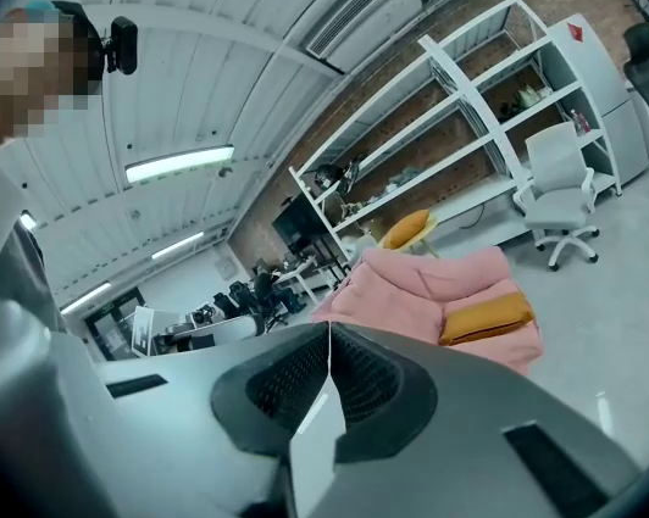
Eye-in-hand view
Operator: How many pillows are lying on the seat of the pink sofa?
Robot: There is one pillow on the seat of the pink sofa.
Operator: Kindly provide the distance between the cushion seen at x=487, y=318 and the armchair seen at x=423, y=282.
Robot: approx 38.7 centimetres
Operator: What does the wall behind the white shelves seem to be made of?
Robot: Brick
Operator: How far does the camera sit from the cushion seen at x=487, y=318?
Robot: Its depth is about 53.0 centimetres.
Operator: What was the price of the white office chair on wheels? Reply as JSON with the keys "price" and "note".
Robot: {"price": null, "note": "The photo can't show what the chair cost."}
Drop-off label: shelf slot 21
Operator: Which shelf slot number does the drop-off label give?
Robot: The drop-off label gives shelf slot 21.
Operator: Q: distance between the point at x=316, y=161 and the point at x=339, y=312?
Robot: roughly 194.8 centimetres
